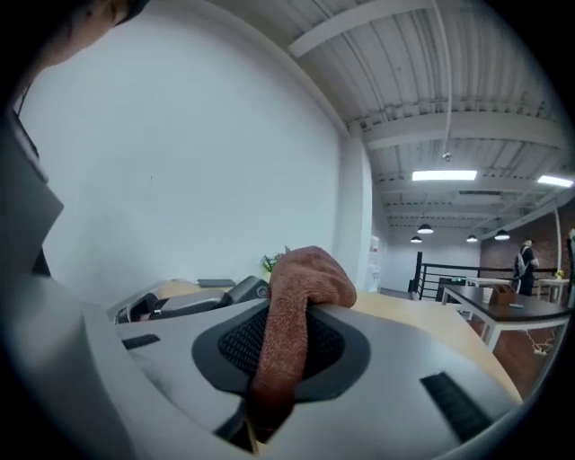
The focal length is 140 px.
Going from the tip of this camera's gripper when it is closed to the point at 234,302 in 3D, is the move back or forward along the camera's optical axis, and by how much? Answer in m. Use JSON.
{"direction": "forward", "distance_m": 0.027}

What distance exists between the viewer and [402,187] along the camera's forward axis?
274.0 centimetres

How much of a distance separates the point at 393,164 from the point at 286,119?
9.244 ft

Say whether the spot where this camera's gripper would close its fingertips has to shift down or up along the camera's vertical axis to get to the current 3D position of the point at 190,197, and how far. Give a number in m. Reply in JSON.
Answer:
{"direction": "up", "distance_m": 0.189}

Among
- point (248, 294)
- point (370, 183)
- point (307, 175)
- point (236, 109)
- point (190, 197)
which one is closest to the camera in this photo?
point (248, 294)

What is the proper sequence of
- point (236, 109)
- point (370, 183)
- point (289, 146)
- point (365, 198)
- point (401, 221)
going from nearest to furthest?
point (236, 109)
point (289, 146)
point (365, 198)
point (370, 183)
point (401, 221)

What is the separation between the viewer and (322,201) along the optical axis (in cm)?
123.8

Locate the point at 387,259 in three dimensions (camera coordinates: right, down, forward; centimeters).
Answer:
(455.1, 136.2, 516.0)

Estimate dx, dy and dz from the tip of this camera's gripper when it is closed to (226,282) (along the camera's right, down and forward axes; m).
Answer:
(-0.264, 0.193, 0.460)

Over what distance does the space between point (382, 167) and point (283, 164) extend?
291.6 cm

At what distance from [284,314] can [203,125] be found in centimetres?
80.2

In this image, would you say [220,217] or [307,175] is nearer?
[220,217]

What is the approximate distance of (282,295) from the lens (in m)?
0.083

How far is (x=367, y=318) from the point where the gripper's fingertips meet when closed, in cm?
6.9

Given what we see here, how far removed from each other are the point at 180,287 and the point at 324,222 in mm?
1195

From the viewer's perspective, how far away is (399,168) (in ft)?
7.785

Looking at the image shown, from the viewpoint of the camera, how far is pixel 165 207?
17.10 inches

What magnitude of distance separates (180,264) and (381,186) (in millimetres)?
4244

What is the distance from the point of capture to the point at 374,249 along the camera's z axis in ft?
6.231

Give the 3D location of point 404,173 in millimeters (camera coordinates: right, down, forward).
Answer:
(2820, -1310, 2474)

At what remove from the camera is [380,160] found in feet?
7.706

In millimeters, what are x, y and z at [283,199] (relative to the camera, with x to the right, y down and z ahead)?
(-18, -200, 893)

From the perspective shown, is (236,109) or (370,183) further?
(370,183)

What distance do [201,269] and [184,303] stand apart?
0.513m

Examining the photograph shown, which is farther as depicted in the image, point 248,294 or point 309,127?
point 309,127

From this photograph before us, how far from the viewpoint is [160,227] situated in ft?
1.386

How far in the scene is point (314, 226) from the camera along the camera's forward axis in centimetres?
115.0
